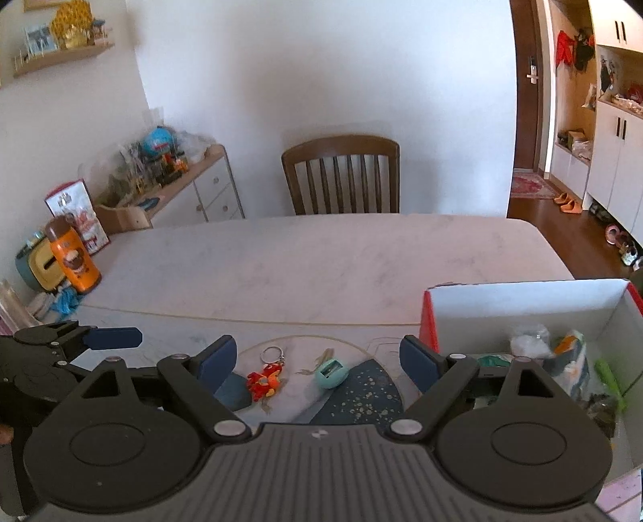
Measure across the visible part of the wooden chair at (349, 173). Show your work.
Real size ≈ 44.4 cm
Endpoints: (285, 175), (400, 172)
Size in the image = √((400 − 285)² + (175 − 172)²) = 115 px
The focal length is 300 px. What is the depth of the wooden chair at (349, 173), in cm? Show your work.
Distance from the camera = focal length × real size / size in the image = 300 × 44.4 / 115 = 115.8 cm
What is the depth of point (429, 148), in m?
1.126
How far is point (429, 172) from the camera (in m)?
1.189
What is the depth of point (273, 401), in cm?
32.0
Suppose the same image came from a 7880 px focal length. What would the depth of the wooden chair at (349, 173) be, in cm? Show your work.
Distance from the camera = focal length × real size / size in the image = 7880 × 44.4 / 115 = 3042.4 cm
